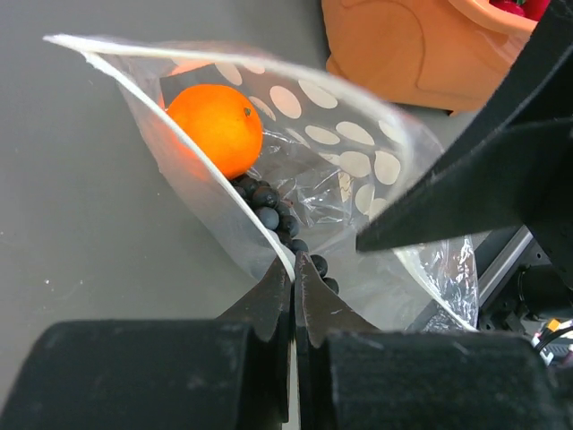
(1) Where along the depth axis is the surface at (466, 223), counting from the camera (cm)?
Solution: ~15.5 cm
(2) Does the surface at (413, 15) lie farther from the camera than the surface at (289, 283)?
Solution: yes
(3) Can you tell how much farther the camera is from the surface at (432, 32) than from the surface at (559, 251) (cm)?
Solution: ~13.5 cm
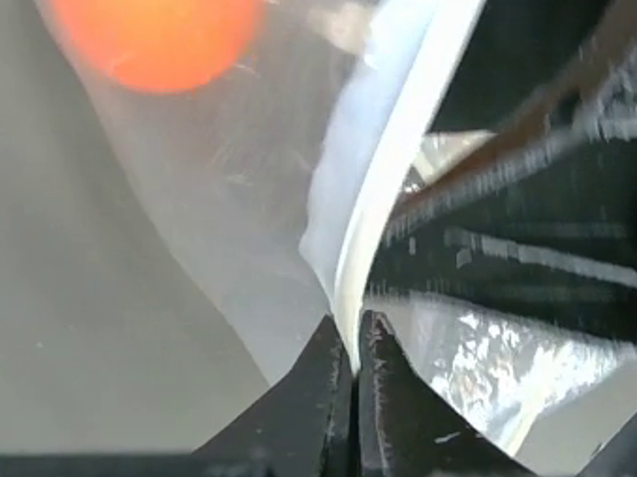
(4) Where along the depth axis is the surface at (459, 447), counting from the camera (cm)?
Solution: ~8.2 cm
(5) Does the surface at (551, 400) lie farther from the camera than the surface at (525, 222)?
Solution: yes
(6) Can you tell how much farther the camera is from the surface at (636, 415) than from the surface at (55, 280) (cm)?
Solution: ~9.9 cm
